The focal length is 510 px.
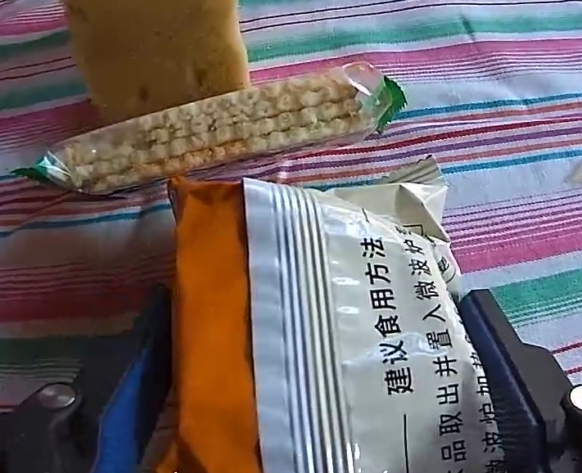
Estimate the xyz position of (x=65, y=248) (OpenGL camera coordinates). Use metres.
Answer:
(-0.083, -0.006, -0.174)

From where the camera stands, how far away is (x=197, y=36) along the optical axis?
0.495ft

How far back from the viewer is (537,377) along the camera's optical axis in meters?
0.080

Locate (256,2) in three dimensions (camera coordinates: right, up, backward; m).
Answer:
(-0.019, 0.118, -0.237)

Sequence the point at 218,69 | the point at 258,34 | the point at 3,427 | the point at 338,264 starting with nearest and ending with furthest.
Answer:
the point at 3,427
the point at 338,264
the point at 218,69
the point at 258,34

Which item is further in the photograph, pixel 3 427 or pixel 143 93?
pixel 143 93

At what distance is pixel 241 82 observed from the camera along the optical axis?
0.166 m

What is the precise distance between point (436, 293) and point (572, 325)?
2.73 inches

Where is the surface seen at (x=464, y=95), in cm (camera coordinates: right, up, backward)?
(7.0, 5.6, -18.8)

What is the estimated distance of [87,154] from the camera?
0.133m

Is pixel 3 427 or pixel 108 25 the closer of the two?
pixel 3 427

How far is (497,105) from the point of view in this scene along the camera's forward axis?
184 mm

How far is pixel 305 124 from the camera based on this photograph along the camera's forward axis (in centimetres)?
13.0

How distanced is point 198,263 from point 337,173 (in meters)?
0.090

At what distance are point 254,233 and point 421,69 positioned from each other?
13.7cm

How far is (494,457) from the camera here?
0.081 m

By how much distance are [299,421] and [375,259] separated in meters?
0.036

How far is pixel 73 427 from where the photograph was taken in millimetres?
74

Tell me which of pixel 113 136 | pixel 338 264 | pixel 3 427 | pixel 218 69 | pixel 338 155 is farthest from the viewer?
pixel 338 155

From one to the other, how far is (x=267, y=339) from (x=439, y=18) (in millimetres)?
189

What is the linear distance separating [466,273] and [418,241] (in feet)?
0.176

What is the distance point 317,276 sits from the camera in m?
0.097

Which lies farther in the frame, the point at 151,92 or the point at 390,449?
the point at 151,92
